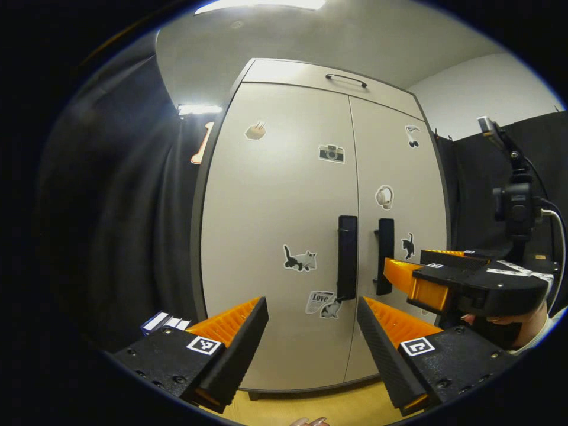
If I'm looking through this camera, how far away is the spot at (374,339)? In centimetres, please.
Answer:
8.5 centimetres
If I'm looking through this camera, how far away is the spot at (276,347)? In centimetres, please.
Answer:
24.9 centimetres
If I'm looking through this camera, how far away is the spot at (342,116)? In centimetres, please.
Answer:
33.3 centimetres
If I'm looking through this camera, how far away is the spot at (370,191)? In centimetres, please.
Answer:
30.7 centimetres
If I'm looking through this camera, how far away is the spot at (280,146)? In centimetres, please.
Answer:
30.4 centimetres
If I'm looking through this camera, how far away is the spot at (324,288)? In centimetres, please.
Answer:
27.5 centimetres
